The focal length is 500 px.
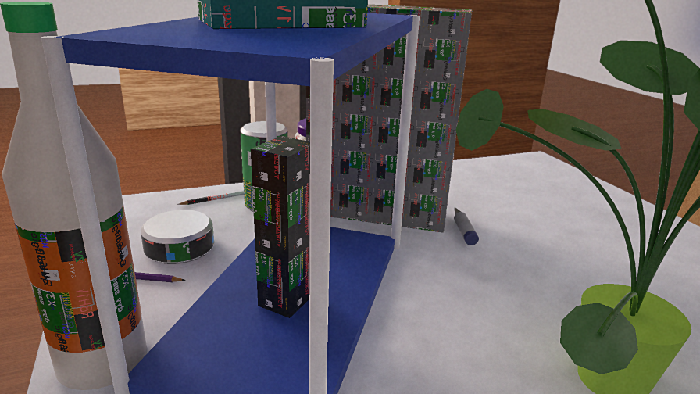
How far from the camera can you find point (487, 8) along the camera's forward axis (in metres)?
2.42

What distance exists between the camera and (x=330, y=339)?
0.47 meters

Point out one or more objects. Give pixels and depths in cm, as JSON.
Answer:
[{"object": "bottle", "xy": [58, 217], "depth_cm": 35.9}, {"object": "can", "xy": [177, 236], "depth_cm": 59.5}, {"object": "marker", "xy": [466, 227], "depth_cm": 68.0}, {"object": "pencil", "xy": [212, 198], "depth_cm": 76.6}]

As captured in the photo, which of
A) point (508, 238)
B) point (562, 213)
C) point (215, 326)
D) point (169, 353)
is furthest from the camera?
point (562, 213)

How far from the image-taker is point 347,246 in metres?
0.63

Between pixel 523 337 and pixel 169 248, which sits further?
pixel 169 248

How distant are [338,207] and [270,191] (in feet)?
0.92

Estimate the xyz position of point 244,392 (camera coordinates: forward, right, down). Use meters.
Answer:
(0.408, -0.085, 0.158)

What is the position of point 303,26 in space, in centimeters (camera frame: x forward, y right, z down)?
(39.2, -3.6, -13.2)

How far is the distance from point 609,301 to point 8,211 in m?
2.52

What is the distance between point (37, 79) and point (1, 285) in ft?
5.78

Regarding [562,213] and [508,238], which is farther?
[562,213]

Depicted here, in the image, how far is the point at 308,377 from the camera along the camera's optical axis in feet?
1.40

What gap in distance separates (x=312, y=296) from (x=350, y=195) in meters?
0.40

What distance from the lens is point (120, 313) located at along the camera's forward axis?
41.5 cm

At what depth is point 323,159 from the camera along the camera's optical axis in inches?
11.05

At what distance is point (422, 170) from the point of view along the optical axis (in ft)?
2.21

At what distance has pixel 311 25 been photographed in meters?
0.39
